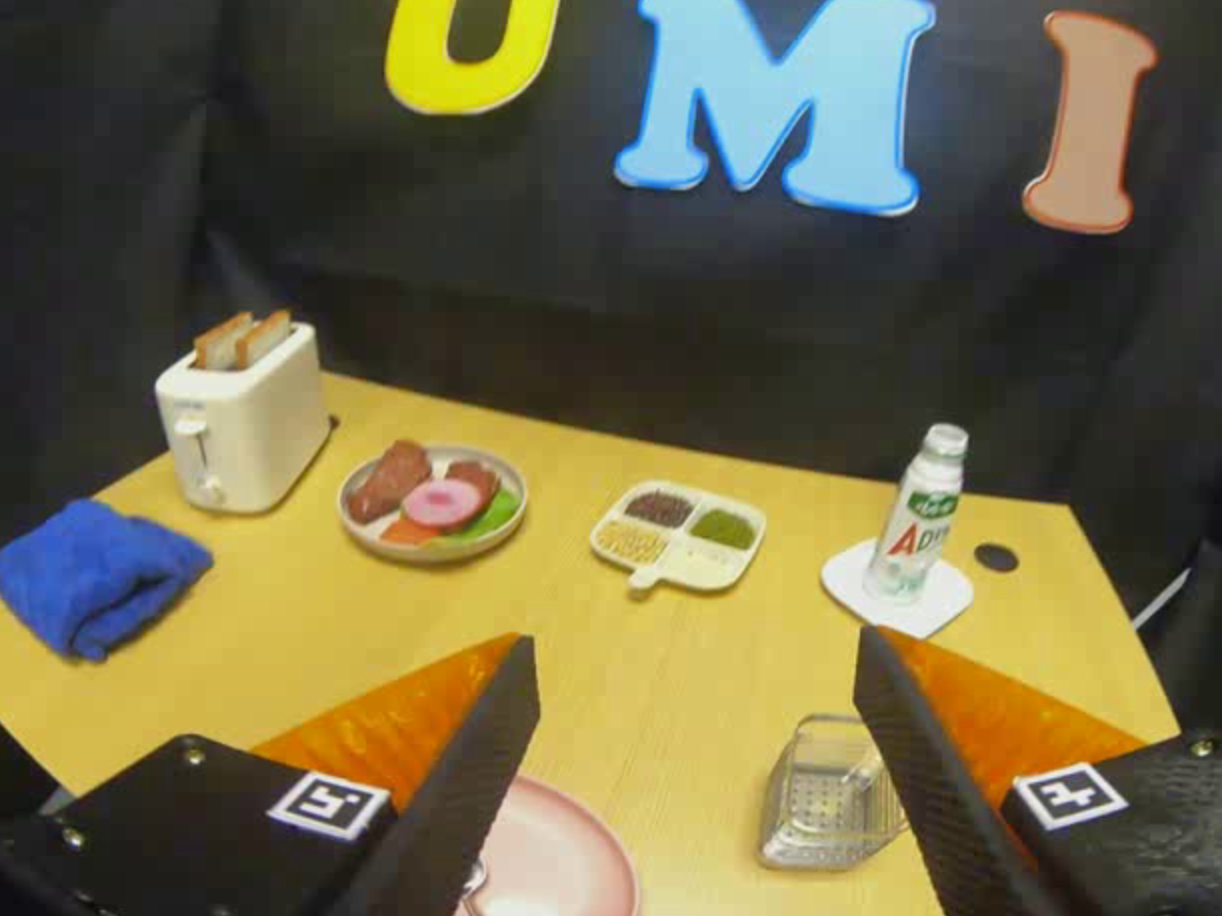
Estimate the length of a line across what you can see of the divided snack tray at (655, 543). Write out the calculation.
Actual span ≈ 17.4 cm
Opposite edges: (591, 537), (763, 537)
Apparent span = 763 - 591 = 172 px
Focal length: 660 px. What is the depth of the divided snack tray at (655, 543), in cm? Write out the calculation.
Distance from the camera = focal length × actual span / apparent span = 660 × 17.4 / 172 = 66.8 cm
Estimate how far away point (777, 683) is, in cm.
46.6
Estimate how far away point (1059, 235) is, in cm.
70.1
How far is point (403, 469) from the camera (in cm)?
66.1
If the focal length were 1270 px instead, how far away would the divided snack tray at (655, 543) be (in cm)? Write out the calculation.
Distance from the camera = focal length × actual span / apparent span = 1270 × 17.4 / 172 = 128.5 cm
